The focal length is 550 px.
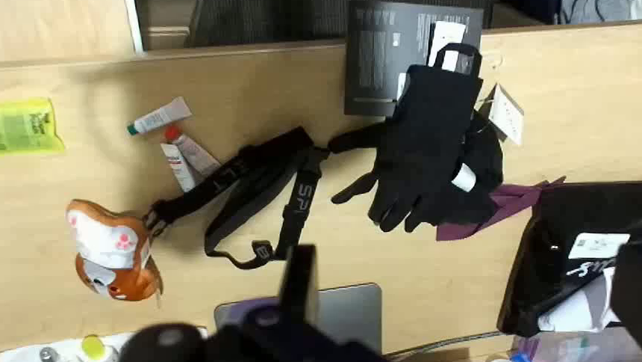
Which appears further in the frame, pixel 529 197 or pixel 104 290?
pixel 529 197

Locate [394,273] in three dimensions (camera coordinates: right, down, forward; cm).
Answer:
(11.0, 13.8, 80.5)

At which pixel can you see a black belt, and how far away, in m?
(255, 192), 0.685 m

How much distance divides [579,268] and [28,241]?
76.4 centimetres

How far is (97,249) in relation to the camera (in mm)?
639

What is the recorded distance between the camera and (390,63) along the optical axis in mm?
623

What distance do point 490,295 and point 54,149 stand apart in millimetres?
647

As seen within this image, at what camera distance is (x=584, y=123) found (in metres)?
0.72

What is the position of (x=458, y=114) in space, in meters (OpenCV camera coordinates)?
(0.159, -0.077, 0.627)

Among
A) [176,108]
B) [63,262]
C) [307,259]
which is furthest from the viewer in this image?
[63,262]

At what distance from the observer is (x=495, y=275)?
0.84 metres

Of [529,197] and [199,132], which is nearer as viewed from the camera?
[199,132]

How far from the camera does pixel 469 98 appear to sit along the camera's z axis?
0.62 m

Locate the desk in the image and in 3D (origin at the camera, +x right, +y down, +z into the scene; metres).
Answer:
(602,129), at (0.387, -0.072, 0.730)

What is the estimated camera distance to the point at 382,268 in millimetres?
796

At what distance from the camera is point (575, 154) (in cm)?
74.5

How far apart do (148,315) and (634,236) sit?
729 mm

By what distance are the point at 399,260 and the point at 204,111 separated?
351 millimetres

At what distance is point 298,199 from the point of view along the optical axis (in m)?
0.70
